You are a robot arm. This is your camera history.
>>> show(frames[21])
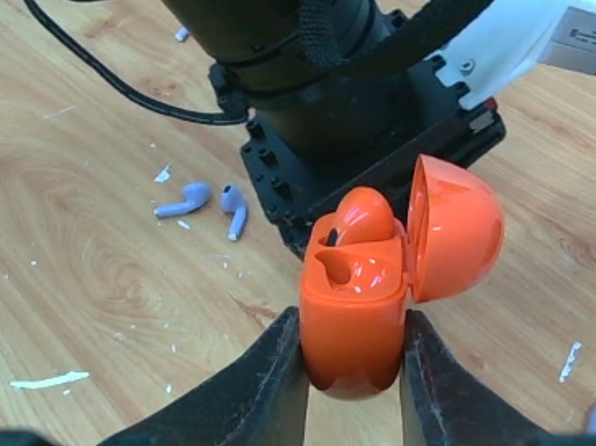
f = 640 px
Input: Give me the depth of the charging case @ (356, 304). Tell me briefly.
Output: About 4.4 in from the camera.
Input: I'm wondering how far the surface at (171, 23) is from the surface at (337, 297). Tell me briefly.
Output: Somewhere around 17.0 in.
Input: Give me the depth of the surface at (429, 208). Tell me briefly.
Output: Depth: 4.4 in.
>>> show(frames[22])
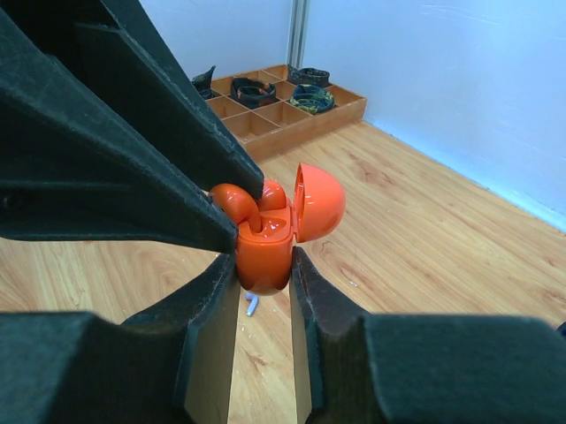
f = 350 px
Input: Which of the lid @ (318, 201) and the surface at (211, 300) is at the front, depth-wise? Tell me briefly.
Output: It's the surface at (211, 300).
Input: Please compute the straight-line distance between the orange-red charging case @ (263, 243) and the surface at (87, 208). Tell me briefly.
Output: roughly 2.3 in
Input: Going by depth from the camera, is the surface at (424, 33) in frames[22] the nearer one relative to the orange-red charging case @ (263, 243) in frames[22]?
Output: No
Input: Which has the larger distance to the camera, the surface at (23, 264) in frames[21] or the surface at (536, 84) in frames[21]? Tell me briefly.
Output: I think the surface at (536, 84) in frames[21].
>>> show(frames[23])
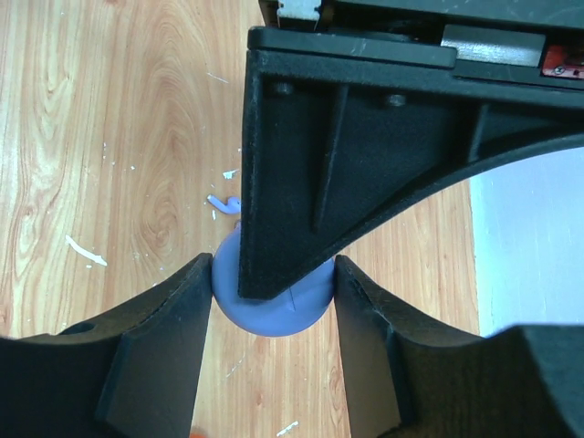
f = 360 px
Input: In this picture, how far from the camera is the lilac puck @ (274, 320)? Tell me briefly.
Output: I'd estimate 5.3 in.
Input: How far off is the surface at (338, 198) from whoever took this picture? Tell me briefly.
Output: The surface at (338, 198) sits about 4.3 in away.
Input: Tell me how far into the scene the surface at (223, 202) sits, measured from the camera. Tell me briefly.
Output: Close to 12.9 in.
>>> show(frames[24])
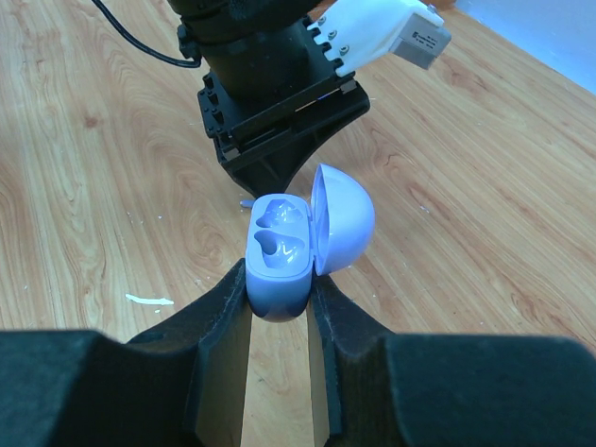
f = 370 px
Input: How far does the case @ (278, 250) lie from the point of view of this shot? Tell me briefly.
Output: Looks like 4.5 in.
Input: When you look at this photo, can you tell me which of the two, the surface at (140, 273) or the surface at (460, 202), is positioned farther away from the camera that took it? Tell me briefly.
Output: The surface at (460, 202).
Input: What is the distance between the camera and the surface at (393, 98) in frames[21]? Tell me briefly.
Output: Around 9.0 in.
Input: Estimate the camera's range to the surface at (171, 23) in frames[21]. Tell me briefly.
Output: That's 19.7 in.
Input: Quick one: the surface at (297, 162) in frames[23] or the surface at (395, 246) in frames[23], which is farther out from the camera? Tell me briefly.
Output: It's the surface at (395, 246) in frames[23].
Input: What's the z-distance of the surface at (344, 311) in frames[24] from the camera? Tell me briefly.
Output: Maybe 3.7 in.
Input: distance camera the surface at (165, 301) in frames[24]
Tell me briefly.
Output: Around 10.1 in.
